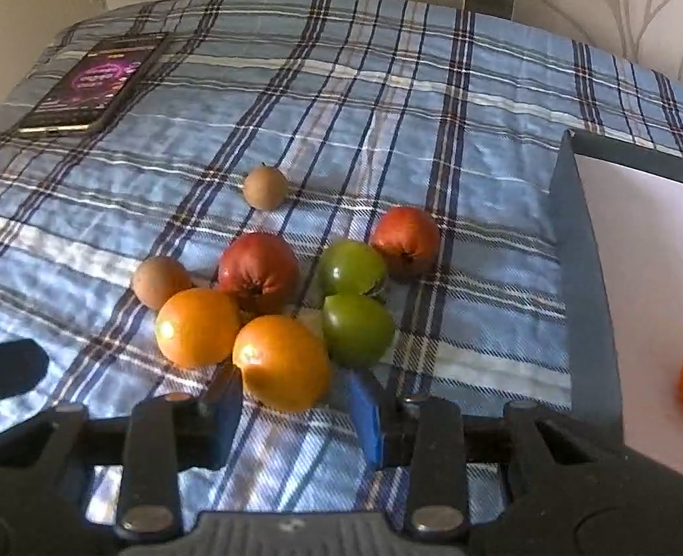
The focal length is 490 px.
Operator: Which has the larger depth value, the spot at (398,255) or the spot at (189,70)?
Robot: the spot at (189,70)
Operator: Along the viewing direction, how far away is the white floor near (650,272)? No need to be exact.
Robot: 9 inches
Operator: How far back from the lens is the spot at (282,126)? No need to be exact.
Robot: 12 inches
Operator: Depth reading at the spot at (216,276)? No need to be exact.
Robot: 9 inches
Operator: I want to know how far the spot at (287,368) is from the camera. No need to be exact.
Robot: 7 inches
Operator: What distance is the spot at (636,109) from the camera at? No need to be exact.
Robot: 14 inches
Operator: What's the distance between the spot at (636,109) and the white floor near (650,272)? No need to be exact.
Robot: 8 inches
